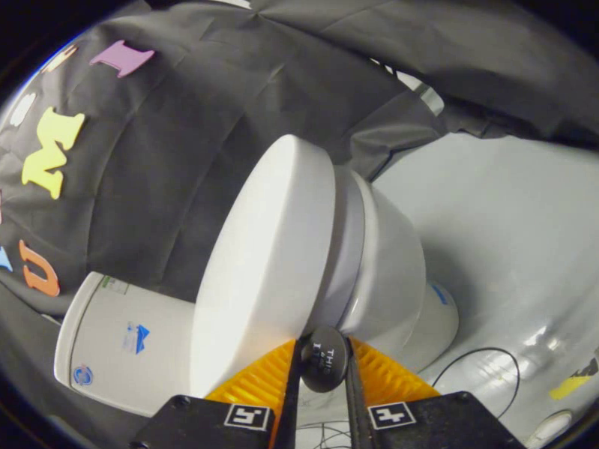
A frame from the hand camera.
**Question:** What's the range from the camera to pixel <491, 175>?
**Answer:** I'd estimate 19.8 inches.

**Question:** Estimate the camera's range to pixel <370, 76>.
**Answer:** It's roughly 27.2 inches from the lens.

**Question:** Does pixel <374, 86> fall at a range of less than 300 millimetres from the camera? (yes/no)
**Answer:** no

